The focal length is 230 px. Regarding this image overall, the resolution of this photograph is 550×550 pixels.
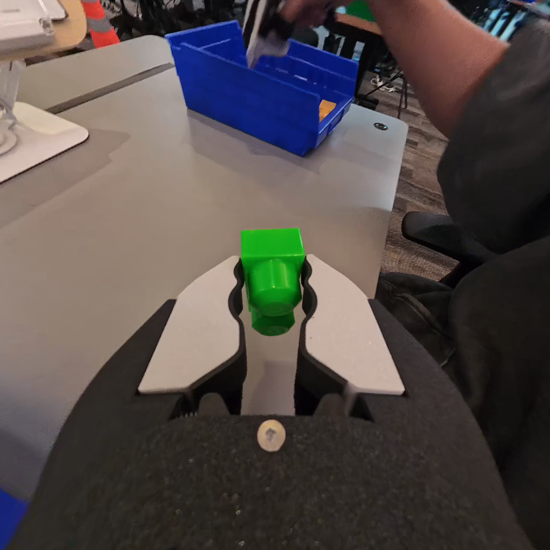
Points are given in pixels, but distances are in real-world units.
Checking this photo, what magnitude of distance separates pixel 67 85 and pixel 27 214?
1.166 feet

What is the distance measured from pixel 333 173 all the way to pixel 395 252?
109.2 cm

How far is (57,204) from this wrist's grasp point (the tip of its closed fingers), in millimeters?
318

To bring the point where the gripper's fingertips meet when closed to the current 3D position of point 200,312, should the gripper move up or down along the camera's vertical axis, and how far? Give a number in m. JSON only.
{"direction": "down", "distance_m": 0.024}

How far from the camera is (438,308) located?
1.210 feet

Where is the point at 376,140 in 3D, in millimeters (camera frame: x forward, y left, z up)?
(506, -223, 295)

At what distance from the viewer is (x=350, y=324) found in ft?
0.266

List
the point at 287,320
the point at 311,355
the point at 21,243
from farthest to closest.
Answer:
the point at 21,243 > the point at 287,320 > the point at 311,355

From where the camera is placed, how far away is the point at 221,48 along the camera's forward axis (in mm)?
478

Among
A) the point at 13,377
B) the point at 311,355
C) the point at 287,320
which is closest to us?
the point at 311,355

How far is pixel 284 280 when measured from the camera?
0.107 meters

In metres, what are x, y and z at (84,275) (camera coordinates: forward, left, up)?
(0.244, 0.201, 0.000)

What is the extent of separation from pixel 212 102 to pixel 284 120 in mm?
151

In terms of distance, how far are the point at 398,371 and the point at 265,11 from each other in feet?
1.524

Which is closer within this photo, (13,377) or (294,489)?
(294,489)

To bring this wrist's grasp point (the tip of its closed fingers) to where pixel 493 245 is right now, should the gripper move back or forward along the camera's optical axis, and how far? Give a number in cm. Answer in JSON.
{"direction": "forward", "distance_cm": 17.6}

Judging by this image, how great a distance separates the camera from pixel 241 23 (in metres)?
3.336

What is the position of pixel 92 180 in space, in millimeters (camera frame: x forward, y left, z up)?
(319, 253, 131)

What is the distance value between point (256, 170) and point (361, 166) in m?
0.204

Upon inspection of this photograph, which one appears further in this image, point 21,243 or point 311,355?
point 21,243

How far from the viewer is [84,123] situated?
1.266ft

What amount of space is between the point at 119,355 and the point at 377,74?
4.033 metres

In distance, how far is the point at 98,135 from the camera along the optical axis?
14.73 inches

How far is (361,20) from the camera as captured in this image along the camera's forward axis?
1199mm

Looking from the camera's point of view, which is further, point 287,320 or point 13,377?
point 13,377

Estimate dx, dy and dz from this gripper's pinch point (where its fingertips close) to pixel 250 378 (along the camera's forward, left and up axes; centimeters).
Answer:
(7.0, 2.1, -10.5)

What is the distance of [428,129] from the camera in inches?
90.85
